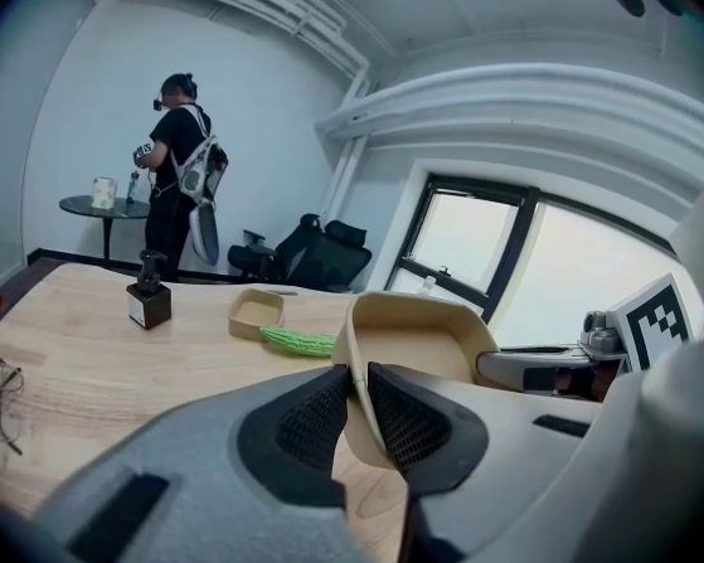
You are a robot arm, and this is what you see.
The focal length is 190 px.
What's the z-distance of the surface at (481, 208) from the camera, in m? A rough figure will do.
1.28 metres.
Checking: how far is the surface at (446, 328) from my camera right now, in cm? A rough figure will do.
17 centimetres.
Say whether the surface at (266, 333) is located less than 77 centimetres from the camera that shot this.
Yep.
